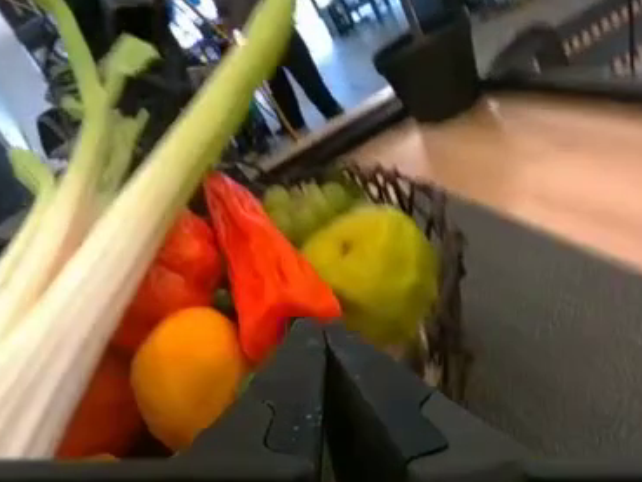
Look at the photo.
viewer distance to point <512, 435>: 28 centimetres
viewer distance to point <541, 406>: 29 centimetres
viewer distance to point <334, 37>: 513 centimetres
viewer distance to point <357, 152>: 74 centimetres
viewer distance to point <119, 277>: 21 centimetres
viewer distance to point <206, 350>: 21 centimetres
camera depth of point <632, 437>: 25 centimetres
